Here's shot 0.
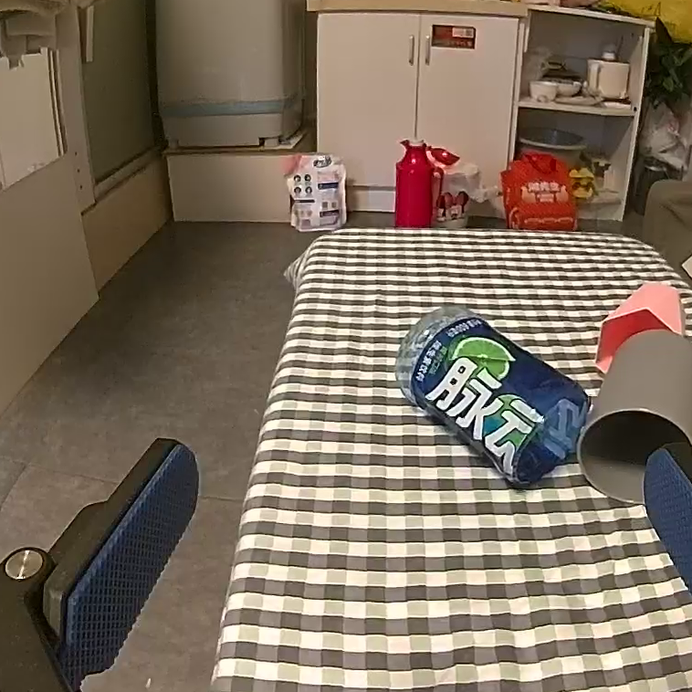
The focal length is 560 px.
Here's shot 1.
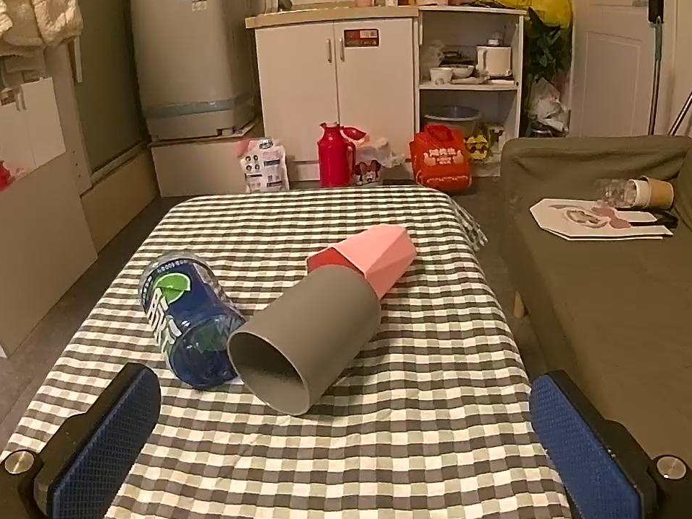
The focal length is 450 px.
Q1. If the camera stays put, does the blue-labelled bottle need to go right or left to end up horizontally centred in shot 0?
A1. Left.

